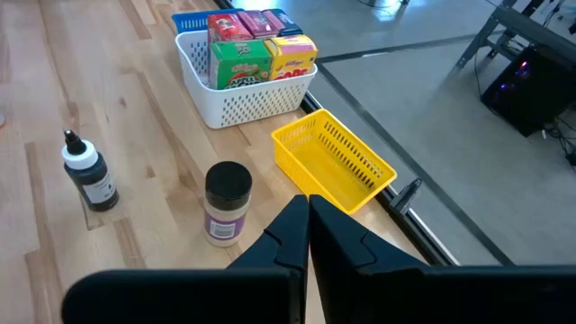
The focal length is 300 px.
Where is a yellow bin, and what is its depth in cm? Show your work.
Position in the image: (337, 170)
Edges: (286, 125), (369, 199)
Size in pixels = √((369 − 286)² + (199 − 125)²) = 111 px
Actual size ≈ 16.0 cm
Distance from the camera = focal length × actual size / size in pixels = 300 × 16.0 / 111 = 43.2 cm
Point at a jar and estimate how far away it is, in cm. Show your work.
Position in the image: (229, 178)
Edges: (203, 201), (247, 206)
Size in pixels = √((247 − 203)² + (206 − 201)²) = 44 px
Actual size ≈ 4.3 cm
Distance from the camera = focal length × actual size / size in pixels = 300 × 4.3 / 44 = 29.3 cm
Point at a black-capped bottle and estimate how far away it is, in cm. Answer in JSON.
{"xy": [85, 163], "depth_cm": 27.9}
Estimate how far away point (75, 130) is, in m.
0.405
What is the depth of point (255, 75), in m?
0.407
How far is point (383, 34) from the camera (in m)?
2.725
